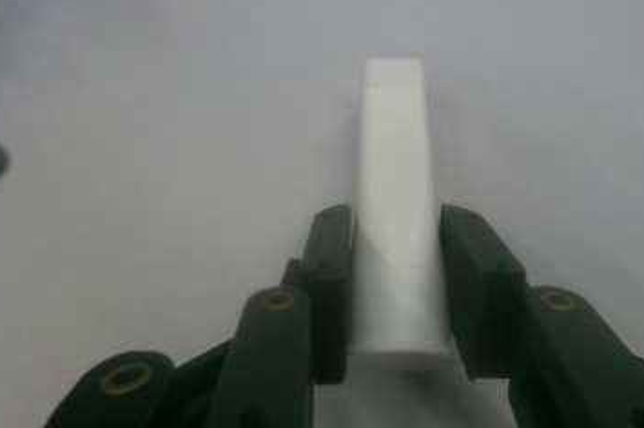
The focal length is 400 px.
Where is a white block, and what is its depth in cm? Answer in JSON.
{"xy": [392, 175], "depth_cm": 8.5}
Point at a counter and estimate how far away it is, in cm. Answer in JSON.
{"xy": [156, 129], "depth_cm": 14.0}
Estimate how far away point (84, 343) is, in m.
0.110
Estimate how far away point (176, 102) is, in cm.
14.5
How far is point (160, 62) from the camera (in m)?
0.154
